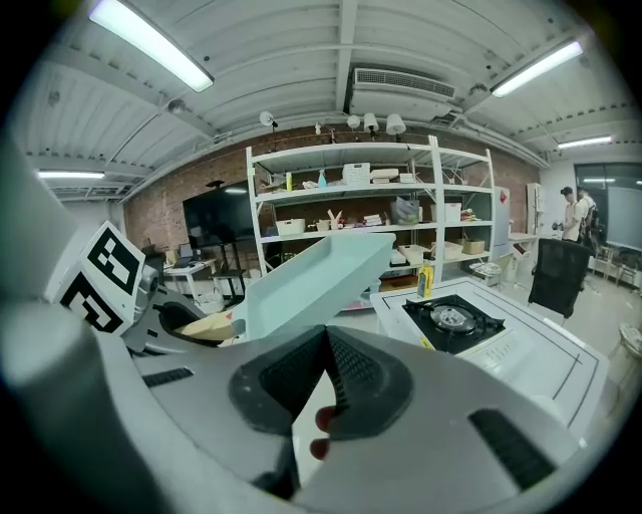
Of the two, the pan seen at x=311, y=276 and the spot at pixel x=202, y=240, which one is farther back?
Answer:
The spot at pixel x=202, y=240.
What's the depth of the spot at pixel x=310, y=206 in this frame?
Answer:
209.2 centimeters.
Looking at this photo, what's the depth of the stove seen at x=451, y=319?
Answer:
32.5 centimeters.
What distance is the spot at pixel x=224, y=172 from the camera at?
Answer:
204.6 centimeters.
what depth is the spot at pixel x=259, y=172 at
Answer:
200.3 centimeters.
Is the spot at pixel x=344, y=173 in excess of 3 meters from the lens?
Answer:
No.
